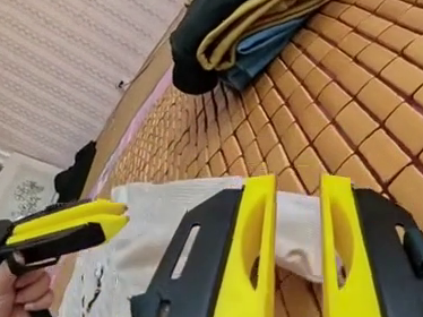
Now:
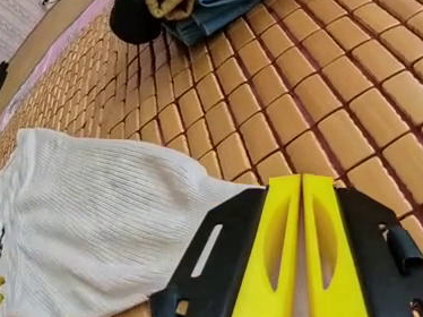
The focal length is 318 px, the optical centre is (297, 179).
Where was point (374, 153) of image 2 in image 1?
[378, 126]
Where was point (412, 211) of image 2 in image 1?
[410, 162]
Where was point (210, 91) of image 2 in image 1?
[259, 118]
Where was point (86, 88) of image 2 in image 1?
[166, 144]
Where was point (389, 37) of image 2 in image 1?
[385, 37]
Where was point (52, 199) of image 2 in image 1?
[142, 233]
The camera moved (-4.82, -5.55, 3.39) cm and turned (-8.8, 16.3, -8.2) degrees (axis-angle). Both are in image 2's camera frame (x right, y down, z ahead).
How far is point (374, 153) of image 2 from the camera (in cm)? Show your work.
In image 1: (378, 126)
Lens distortion: small
With the camera's turn undone = (378, 126) rotated by (8.8, -16.3, 8.2) degrees = (297, 83)
Parallax in x = 297 - 374 = -77 px
Pixels from centre = 297 - 297 = 0 px
Depth = (focal length * move right - pixels from centre * move ahead) / parallax = (318 * (-4.82) - 0 * 3.39) / (-77) = (-1532.76 - 0) / (-77) = -1532.76 / (-77) = 19.9 cm
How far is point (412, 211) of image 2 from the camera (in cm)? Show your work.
In image 1: (410, 162)
Lens distortion: small
With the camera's turn undone = (410, 162) rotated by (8.8, -16.3, 8.2) degrees = (321, 124)
Parallax in x = 321 - 412 = -91 px
Pixels from centre = 321 - 297 = 24 px
Depth = (focal length * move right - pixels from centre * move ahead) / parallax = (318 * (-4.82) - 24 * 3.39) / (-91) = (-1532.76 - 81.36) / (-91) = -1614.12 / (-91) = 17.7 cm
